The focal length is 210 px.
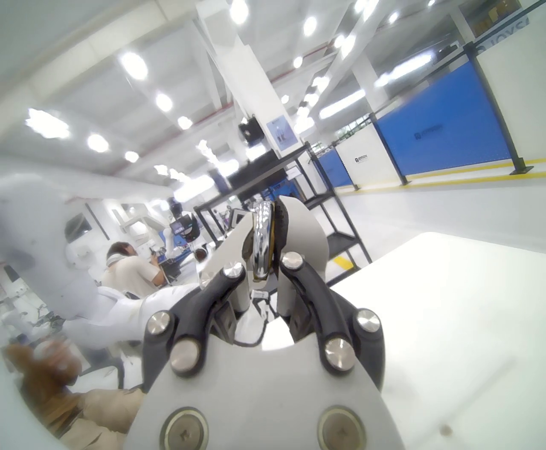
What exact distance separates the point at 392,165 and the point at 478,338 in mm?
3160

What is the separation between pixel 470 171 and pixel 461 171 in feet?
0.28

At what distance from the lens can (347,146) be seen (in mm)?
3687

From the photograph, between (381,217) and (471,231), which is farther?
(381,217)

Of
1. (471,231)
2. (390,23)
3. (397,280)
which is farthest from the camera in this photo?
(390,23)

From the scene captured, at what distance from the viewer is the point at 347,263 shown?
6.092 ft

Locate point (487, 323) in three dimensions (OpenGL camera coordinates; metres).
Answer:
(0.339, -0.167, -0.295)

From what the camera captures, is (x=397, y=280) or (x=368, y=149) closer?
(x=397, y=280)

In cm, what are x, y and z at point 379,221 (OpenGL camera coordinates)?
(128.7, -5.9, -242.6)

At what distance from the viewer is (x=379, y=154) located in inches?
120.46

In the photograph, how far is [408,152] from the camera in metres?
2.56

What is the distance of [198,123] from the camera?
5.06m

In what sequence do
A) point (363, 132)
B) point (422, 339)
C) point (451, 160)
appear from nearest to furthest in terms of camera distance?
point (422, 339) < point (451, 160) < point (363, 132)

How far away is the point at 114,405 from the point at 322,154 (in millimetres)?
4729

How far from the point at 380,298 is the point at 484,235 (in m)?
1.43

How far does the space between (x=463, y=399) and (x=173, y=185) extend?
22.466 ft

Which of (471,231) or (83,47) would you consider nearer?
(471,231)

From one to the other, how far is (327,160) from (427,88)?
2.63 metres

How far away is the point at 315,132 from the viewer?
20.503 ft

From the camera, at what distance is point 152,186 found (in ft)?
19.68

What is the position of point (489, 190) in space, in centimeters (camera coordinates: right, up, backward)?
(186.4, 22.8, -164.1)

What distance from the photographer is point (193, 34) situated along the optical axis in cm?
309.3

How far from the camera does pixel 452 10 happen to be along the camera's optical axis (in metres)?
4.45
